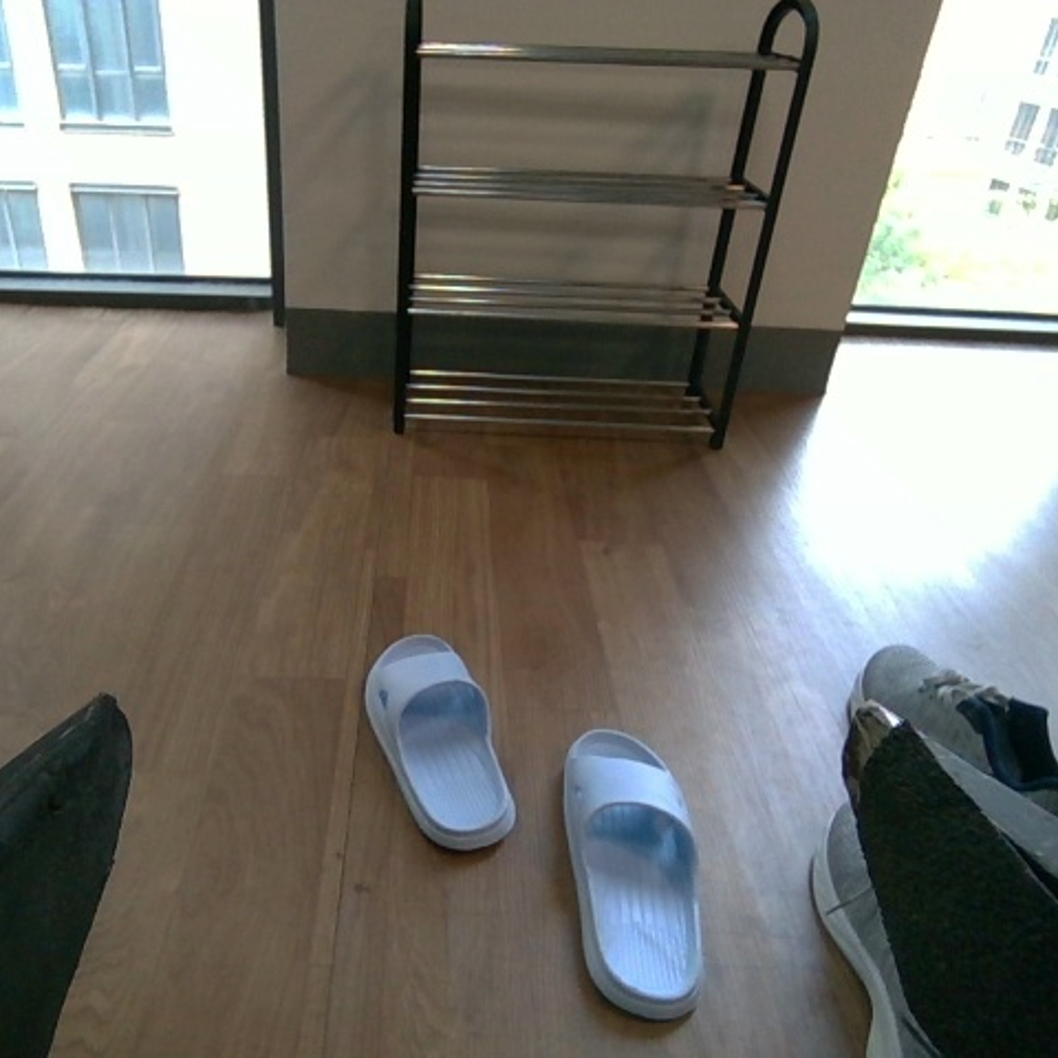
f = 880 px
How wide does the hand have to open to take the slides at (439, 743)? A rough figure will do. 4 in
